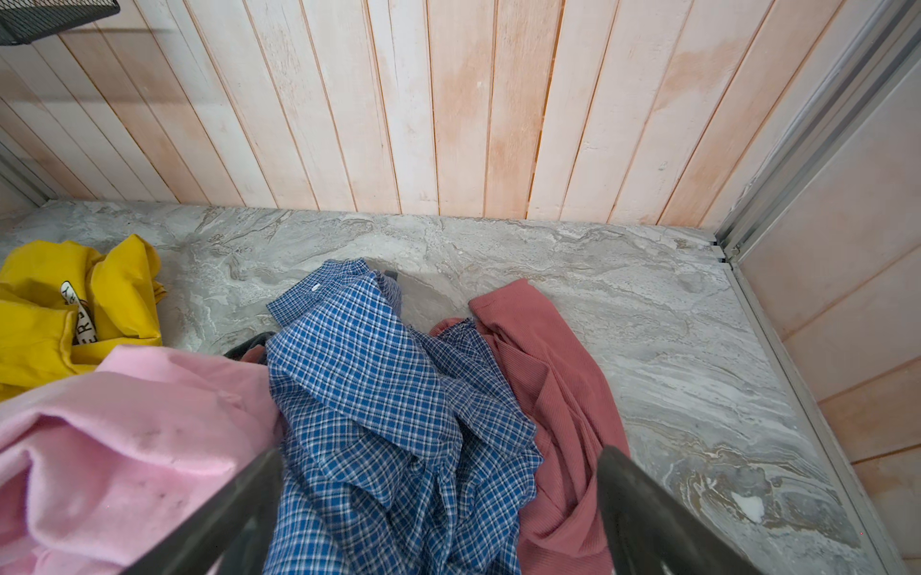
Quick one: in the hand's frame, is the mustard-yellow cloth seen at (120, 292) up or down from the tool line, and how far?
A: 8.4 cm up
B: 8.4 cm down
B: 8.4 cm down
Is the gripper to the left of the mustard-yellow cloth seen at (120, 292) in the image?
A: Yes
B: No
B: No
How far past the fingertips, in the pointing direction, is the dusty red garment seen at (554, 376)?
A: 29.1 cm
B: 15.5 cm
B: 15.5 cm
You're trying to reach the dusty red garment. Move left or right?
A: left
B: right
B: right
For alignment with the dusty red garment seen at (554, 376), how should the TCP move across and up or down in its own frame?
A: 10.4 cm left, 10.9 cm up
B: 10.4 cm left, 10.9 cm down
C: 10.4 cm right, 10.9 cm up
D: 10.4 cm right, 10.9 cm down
D: 10.4 cm right, 10.9 cm down
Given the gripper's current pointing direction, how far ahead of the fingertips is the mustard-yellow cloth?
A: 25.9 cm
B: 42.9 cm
A: 25.9 cm
